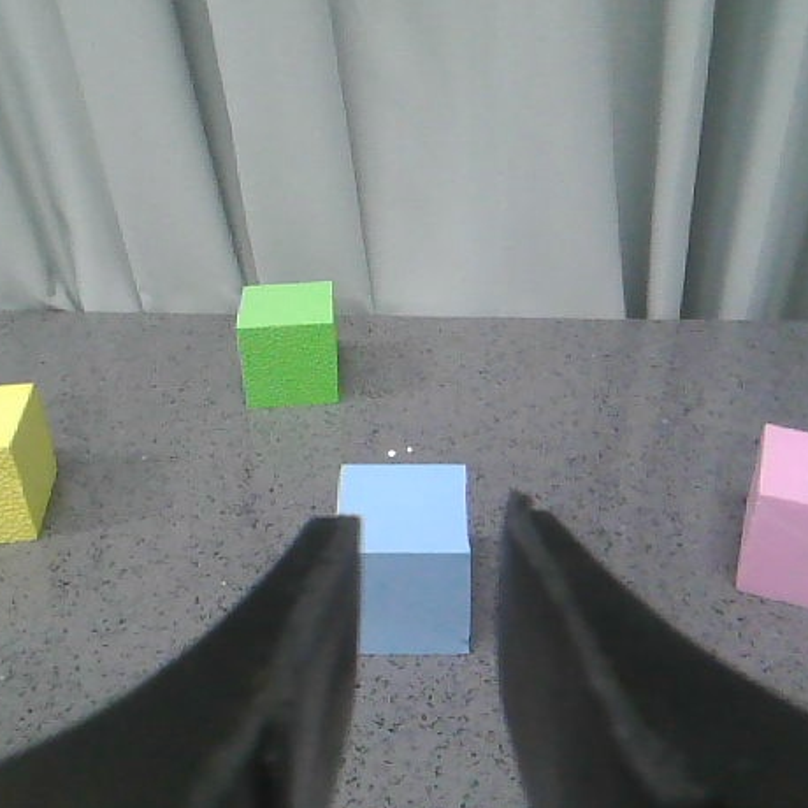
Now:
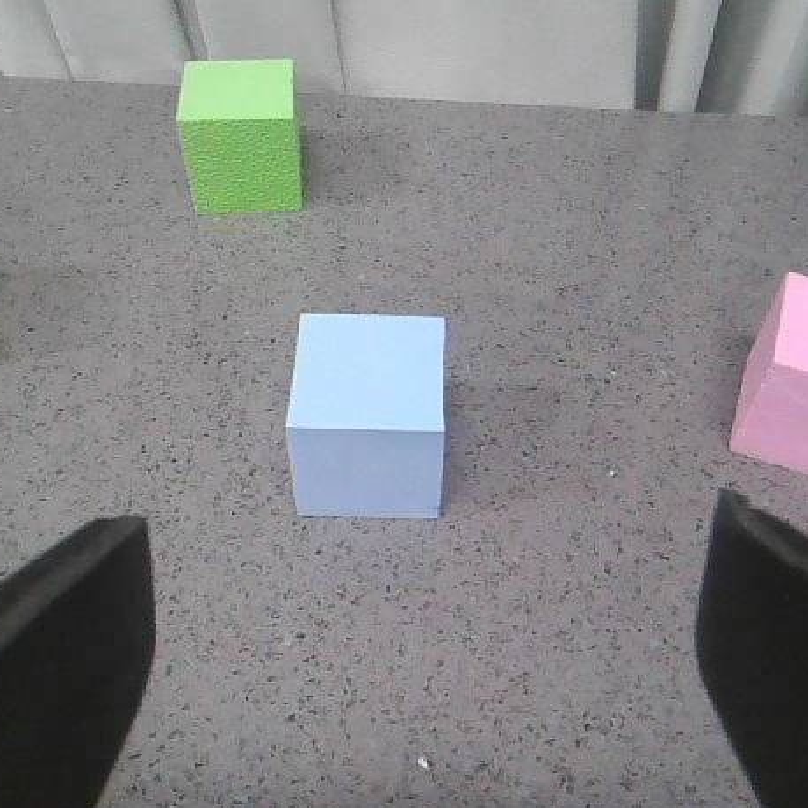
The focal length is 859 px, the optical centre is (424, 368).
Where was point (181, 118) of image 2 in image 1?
[239, 328]
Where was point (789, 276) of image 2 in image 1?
[767, 427]
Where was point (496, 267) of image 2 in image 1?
[512, 444]
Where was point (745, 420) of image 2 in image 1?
[744, 556]
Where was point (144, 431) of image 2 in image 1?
[199, 585]
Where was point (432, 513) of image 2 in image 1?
[463, 649]
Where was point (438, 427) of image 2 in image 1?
[464, 551]
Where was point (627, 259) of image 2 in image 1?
[629, 434]
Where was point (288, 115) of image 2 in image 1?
[330, 321]
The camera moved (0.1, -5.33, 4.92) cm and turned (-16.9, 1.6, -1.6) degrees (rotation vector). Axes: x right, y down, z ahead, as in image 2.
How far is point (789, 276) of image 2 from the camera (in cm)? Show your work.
Same point in image 1: (767, 427)
Lens distortion: small
Without the rotation = (767, 427) rotated by (16.9, -1.6, 1.6) degrees = (748, 180)
Shift in y = 180 − 276 = -96 px
Pixels from centre = 180 − 368 = -188 px
Depth = (focal length × move down − pixels from centre × move ahead) / shift = (859 × (-5.33) − (-188) × 4.92) / (-96) = (-4578.47 − (-924.96)) / (-96) = -3653.51 / (-96) = 38.1 cm
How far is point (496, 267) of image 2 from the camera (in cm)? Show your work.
Same point in image 1: (512, 444)
Lens distortion: small
Without the rotation = (512, 444) rotated by (16.9, -1.6, 1.6) degrees = (490, 190)
Shift in y = 190 − 267 = -77 px
Pixels from centre = 190 − 368 = -178 px
Depth = (focal length × move down − pixels from centre × move ahead) / shift = (859 × (-5.33) − (-178) × 4.92) / (-77) = (-4578.47 − (-875.76)) / (-77) = -3702.71 / (-77) = 48.1 cm
